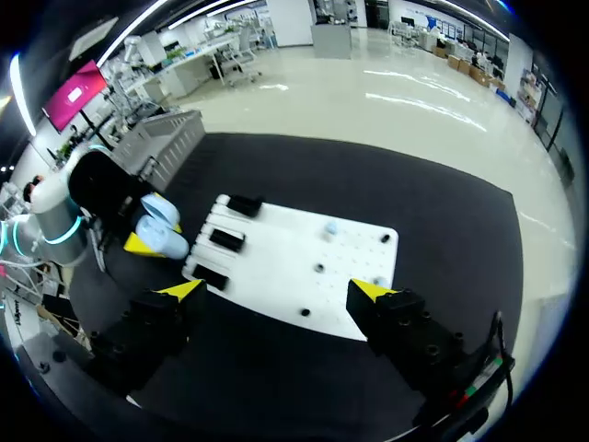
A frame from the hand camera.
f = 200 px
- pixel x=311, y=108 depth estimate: 176.3 centimeters
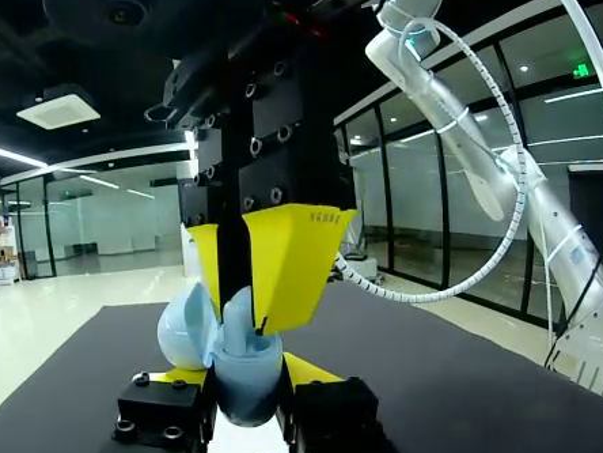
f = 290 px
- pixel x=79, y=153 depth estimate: 383.1 centimeters
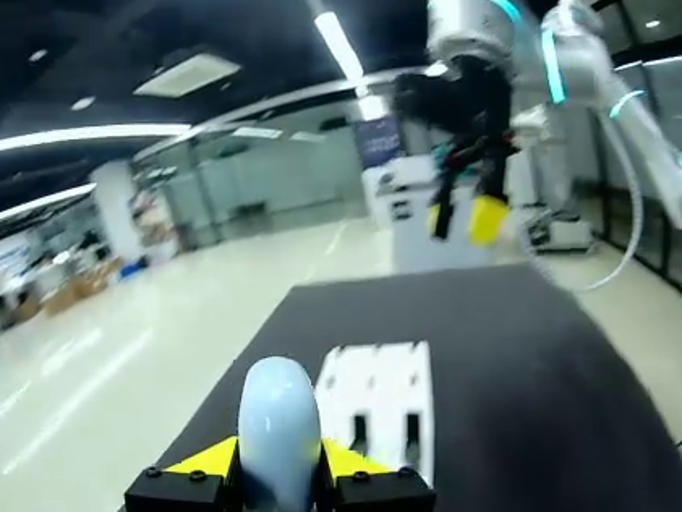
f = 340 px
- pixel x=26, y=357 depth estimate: 280.1 centimeters
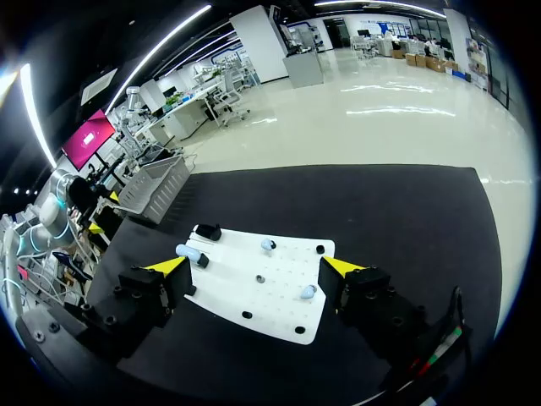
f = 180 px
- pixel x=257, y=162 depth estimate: 188.3 centimeters
